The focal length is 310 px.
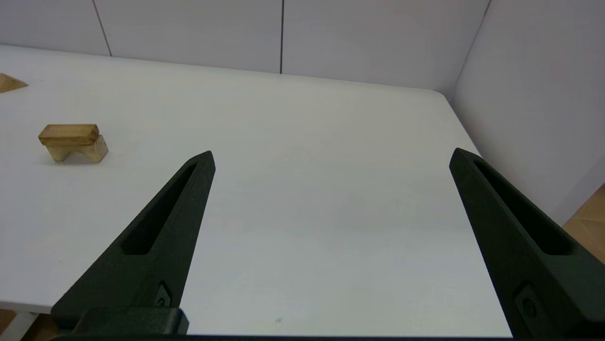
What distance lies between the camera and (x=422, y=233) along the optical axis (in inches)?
13.51

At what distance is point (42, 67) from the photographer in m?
0.62

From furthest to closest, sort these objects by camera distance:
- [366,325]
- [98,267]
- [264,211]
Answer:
[264,211] > [366,325] > [98,267]

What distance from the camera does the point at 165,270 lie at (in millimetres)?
79

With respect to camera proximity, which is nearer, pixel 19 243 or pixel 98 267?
pixel 98 267

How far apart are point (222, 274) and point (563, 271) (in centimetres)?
26.4

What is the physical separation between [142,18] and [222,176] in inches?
17.30

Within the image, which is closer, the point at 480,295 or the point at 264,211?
the point at 480,295

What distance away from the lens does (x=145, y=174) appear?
0.39 m

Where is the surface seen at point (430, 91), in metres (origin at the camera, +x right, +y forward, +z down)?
(0.273, 0.658, -0.175)

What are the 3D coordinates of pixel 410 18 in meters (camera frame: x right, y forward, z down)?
(0.199, 0.570, -0.289)

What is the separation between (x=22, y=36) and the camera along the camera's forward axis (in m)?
0.66

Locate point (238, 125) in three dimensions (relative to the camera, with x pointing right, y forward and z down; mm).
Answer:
(-106, 496, -77)

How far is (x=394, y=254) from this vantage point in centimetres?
31.8

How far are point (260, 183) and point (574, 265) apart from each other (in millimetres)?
339

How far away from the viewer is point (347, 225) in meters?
0.34

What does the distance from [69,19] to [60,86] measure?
0.17m

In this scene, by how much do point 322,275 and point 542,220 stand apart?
0.23m

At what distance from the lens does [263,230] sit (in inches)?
13.02

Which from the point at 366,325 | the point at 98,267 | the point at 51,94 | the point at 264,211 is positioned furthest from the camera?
the point at 51,94

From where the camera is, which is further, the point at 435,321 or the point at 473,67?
the point at 473,67

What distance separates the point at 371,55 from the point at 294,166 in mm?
337

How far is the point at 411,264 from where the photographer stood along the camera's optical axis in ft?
1.01
